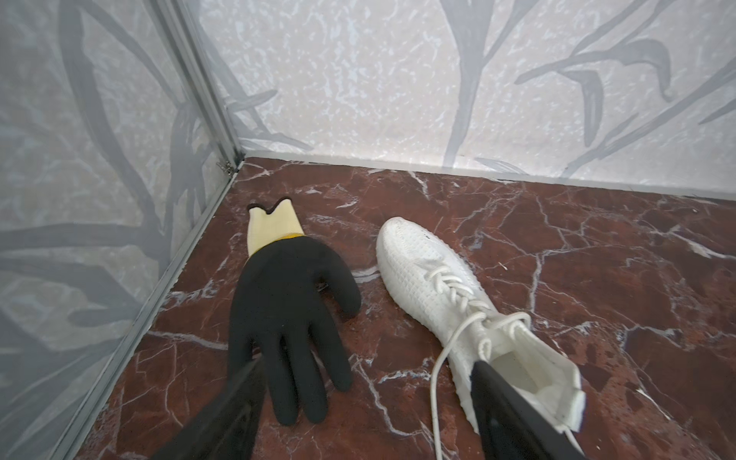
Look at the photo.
Seen from the camera, does reaching the black glove from its right put the hand between the sneaker and the black glove?
(A) yes
(B) no
A
To keep a tool well away from the sneaker, on which side of the black glove should it wait, right or left in the image?
(A) right
(B) left
B
